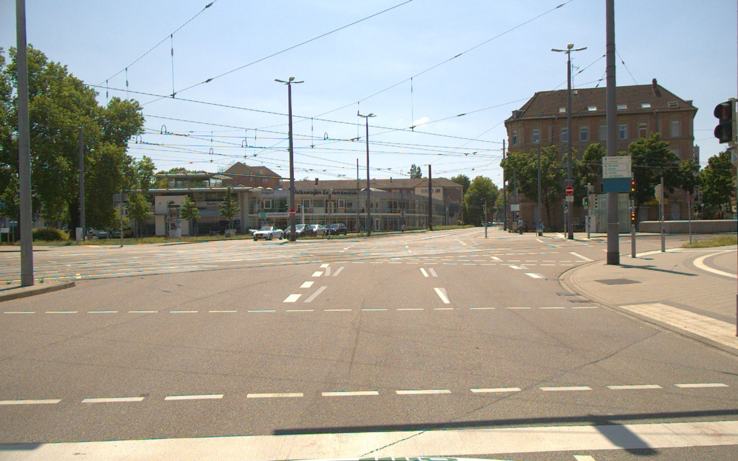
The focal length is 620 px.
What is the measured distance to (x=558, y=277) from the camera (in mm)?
18495

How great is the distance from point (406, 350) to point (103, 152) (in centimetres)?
7198

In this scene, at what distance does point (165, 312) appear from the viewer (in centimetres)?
1119

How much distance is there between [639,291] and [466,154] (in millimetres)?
25302

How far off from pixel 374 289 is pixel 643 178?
72.2 m

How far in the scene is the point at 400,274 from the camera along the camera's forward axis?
1925 centimetres

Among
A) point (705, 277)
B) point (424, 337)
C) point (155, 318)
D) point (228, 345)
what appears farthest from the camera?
point (705, 277)

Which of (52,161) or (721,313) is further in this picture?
(52,161)

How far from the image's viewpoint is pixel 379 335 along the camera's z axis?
8806mm

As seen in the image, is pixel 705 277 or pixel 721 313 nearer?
pixel 721 313

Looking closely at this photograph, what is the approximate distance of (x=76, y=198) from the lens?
69156 mm

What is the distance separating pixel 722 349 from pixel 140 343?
7.50 meters

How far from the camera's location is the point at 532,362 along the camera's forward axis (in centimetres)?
708

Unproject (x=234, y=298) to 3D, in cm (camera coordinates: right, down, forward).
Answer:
(-305, 148, 1345)

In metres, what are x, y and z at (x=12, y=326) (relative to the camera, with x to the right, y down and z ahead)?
(-5.53, 1.45, 9.48)

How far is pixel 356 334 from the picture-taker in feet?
29.4

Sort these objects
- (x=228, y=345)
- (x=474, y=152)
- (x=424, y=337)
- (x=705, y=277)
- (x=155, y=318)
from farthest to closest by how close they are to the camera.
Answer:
(x=474, y=152)
(x=705, y=277)
(x=155, y=318)
(x=424, y=337)
(x=228, y=345)

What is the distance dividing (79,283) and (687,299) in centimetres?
1431

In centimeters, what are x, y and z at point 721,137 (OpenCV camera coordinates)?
(481, -119, 862)

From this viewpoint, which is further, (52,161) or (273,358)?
(52,161)

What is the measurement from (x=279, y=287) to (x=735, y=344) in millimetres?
10331

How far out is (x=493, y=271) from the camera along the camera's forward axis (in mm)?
20103

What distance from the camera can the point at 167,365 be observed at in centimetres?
697
